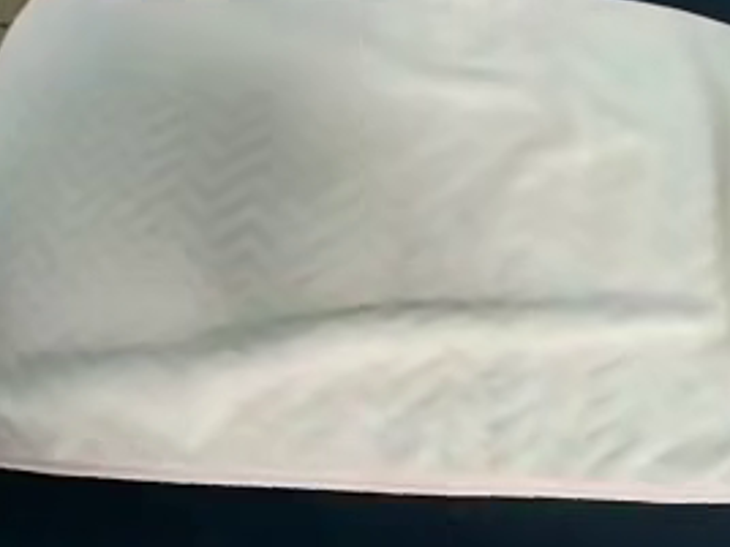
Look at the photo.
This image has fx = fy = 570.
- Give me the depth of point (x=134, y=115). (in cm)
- Point (x=134, y=115) sits about 33.8cm away.
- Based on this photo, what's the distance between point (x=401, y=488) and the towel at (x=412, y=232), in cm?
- approx 13.0cm
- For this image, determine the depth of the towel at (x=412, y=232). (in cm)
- 30.0cm from the camera.
